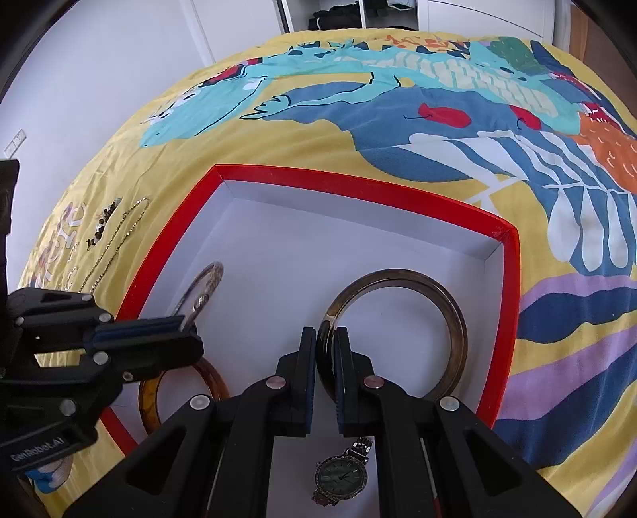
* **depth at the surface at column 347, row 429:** 6.7 cm
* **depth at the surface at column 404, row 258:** 13.9 cm
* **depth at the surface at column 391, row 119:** 20.8 cm
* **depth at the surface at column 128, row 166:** 30.3 cm
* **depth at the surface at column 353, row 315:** 13.1 cm
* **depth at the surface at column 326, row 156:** 18.6 cm
